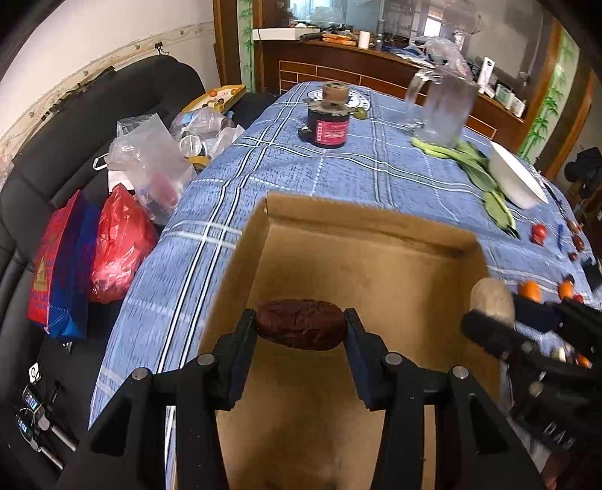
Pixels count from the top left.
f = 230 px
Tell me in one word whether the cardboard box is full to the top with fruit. No
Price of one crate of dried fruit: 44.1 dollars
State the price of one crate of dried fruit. One crate of dried fruit costs 44.1 dollars.
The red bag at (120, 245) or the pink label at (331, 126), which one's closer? the pink label
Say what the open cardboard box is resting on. The cardboard box is resting on a table covered with a blue checked cloth.
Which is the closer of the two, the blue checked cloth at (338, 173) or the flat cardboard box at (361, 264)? the flat cardboard box
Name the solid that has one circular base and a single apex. A solid with one circular base and a single apex is a cone.
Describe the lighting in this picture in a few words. Soft, fairly even indoor light
